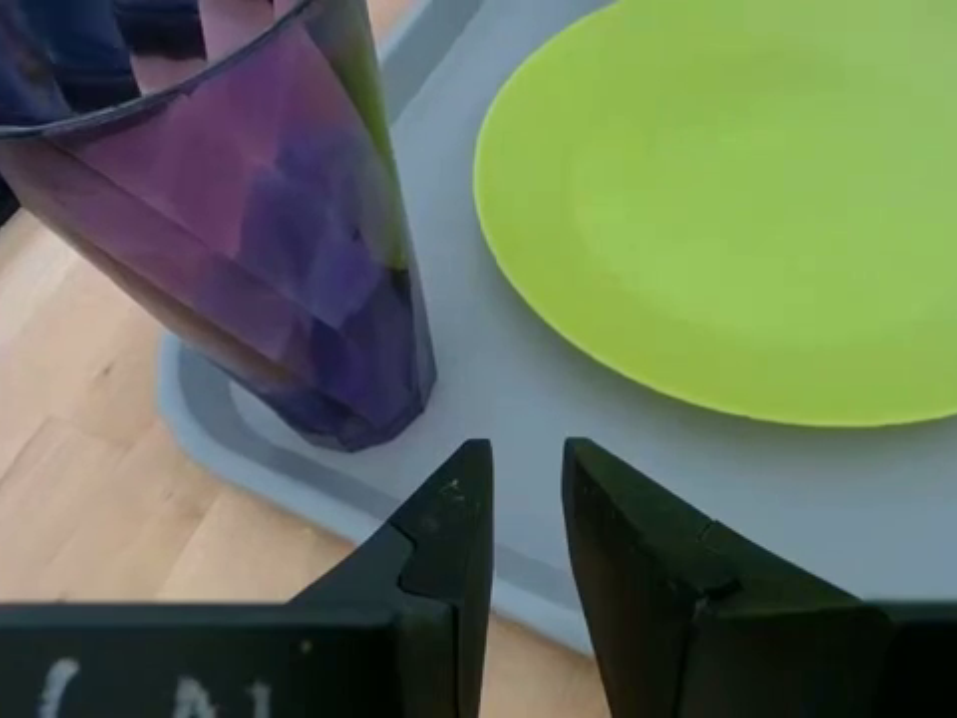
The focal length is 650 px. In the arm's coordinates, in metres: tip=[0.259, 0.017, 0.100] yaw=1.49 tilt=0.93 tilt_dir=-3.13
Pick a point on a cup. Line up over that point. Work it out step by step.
Cup: pixel (206, 220)
Going straight down, the gripper lands at: (543, 605)
Gap right in the image ≈ -0.059 m
Gap up in the image ≈ 0.046 m
Image right, in the arm's axes = (cos(yaw), sin(yaw)) = (cos(1.49), sin(1.49)) = (0.081, 0.997)
Image up, in the arm's axes = (-sin(yaw), cos(yaw)) = (-0.997, 0.081)
Move = gap right × image right + gap up × image up = -0.059 × (0.081, 0.997) + 0.046 × (-0.997, 0.081) = (-0.051, -0.055) m
New position = tip + move = (0.259, 0.017) + (-0.051, -0.055) = (0.208, -0.038) m
Distance to move = √((-0.051)² + (-0.055)²) = 0.075 m
Lined up before the move (within 0.02 m)? 0.075 ≥ 0.02, so no
